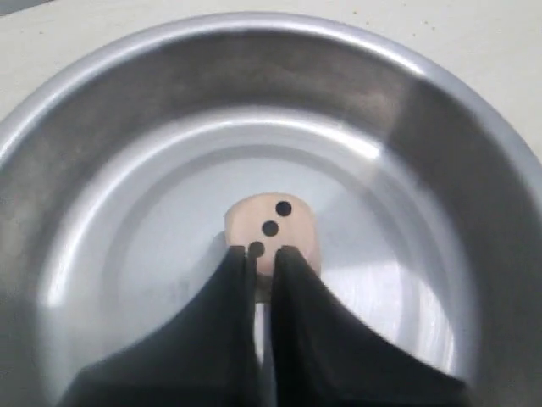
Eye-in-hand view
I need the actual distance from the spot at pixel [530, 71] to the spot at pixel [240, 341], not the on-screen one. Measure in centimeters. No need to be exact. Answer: 22 centimeters
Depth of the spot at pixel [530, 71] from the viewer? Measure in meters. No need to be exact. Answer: 0.21 meters
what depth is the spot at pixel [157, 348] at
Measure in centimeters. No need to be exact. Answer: 6 centimeters
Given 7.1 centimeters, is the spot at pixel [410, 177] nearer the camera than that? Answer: No
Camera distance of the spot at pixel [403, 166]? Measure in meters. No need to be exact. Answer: 0.17 meters
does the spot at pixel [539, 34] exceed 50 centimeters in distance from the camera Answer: No
